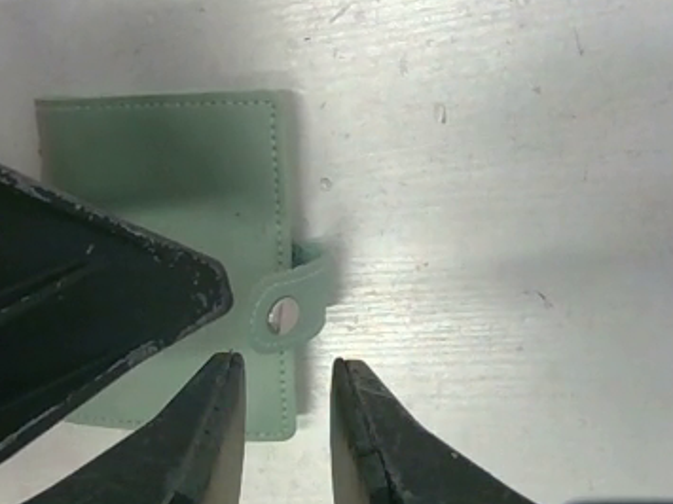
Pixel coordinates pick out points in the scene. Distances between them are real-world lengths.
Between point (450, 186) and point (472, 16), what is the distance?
0.046m

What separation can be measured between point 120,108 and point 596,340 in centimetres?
15.3

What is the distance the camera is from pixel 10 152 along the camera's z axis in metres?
0.259

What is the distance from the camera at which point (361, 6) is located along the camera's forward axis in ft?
0.736

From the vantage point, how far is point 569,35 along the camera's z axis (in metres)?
0.214

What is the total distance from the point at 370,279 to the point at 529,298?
1.79 inches

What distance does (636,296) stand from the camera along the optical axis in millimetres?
226

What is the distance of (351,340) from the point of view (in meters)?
0.248

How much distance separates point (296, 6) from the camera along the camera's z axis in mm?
228

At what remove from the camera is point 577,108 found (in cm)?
21.8

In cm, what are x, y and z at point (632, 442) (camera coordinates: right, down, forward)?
(8.4, 5.4, 23.6)

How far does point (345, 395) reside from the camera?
12.3 centimetres

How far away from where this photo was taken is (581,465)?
9.49 inches

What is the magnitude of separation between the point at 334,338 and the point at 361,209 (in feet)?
0.134

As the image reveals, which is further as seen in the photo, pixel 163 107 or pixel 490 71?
pixel 163 107

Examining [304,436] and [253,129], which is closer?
[253,129]

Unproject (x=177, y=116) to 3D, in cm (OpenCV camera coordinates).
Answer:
(-4.7, -4.0, 24.2)

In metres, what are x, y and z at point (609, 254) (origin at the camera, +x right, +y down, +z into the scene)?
(0.073, 0.001, 0.225)

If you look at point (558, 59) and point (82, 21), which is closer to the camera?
point (558, 59)

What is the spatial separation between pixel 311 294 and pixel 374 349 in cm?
2.6

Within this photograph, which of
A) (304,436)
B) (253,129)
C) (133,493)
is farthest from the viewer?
(304,436)

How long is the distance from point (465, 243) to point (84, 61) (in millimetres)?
125

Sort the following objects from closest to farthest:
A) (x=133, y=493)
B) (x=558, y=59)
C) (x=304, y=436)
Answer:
(x=133, y=493) → (x=558, y=59) → (x=304, y=436)
